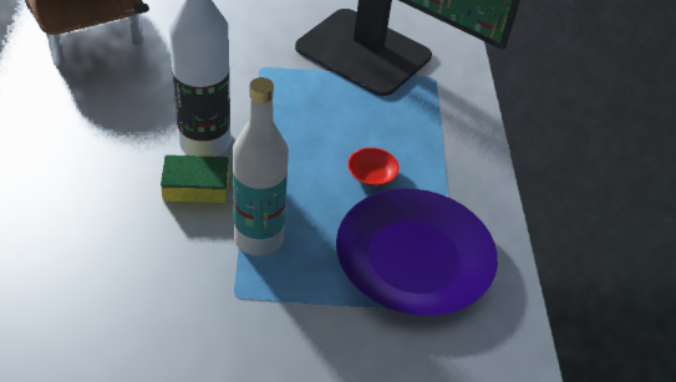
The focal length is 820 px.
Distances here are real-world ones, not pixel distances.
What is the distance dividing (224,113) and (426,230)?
36.7 centimetres

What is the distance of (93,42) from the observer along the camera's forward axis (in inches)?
60.07

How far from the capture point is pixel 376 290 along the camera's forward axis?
46.48 inches

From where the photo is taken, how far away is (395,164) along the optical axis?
1.349m

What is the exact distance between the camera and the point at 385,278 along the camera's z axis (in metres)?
1.210

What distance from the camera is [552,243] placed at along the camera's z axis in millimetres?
2316

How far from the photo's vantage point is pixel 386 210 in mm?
1288

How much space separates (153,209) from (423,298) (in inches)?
17.17

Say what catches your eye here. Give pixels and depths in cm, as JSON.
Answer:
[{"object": "sponge", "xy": [194, 178], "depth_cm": 126.3}, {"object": "plate", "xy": [416, 251], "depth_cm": 124.8}]

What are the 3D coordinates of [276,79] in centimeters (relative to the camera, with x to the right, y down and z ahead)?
(-11.1, -20.4, 149.5)

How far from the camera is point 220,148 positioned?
134.9 cm

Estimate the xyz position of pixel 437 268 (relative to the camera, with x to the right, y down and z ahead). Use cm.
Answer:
(14.7, 11.5, 123.1)

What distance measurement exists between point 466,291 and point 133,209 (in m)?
0.520

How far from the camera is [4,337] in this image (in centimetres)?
109.0

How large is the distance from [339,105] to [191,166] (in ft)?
1.035
